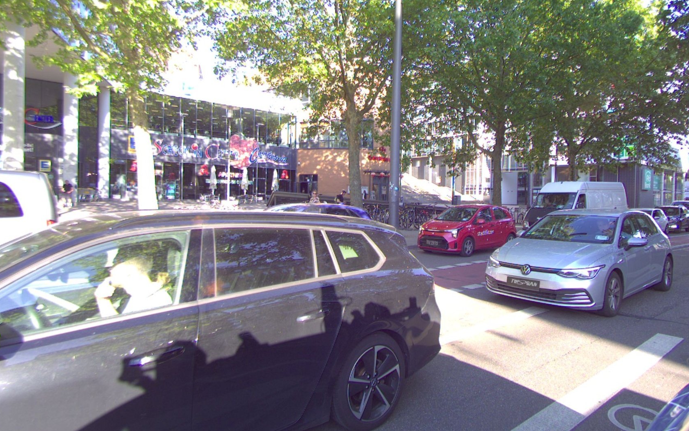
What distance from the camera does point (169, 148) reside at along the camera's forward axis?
38611 mm

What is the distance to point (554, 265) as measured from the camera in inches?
217

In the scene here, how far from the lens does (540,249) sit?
5.88 meters

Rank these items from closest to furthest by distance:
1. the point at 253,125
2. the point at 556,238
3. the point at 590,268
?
the point at 590,268 → the point at 556,238 → the point at 253,125

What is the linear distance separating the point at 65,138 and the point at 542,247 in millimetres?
30633

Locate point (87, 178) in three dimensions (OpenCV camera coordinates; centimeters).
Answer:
(-2177, -306, 3492)

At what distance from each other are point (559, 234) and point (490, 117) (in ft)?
65.5

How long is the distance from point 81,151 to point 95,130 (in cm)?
214

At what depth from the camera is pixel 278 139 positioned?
148ft

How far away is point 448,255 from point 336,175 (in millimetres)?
34336

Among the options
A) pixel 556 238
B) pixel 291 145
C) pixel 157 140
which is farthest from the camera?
pixel 291 145

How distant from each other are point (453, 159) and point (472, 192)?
4236cm

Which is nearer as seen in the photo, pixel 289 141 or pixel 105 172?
pixel 105 172

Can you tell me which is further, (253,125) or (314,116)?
(253,125)

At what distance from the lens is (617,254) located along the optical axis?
565 cm

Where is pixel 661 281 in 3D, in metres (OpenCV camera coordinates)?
(5.61, 1.12, 7.05)

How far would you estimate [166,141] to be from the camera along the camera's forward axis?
38.4 meters

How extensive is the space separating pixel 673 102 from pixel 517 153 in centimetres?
1106

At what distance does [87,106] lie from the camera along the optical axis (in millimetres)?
38408

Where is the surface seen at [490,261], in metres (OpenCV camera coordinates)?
(2.35, 0.70, 6.47)

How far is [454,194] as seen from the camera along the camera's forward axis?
6097 centimetres

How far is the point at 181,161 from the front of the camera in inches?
1509

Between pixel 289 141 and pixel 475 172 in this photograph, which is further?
pixel 475 172
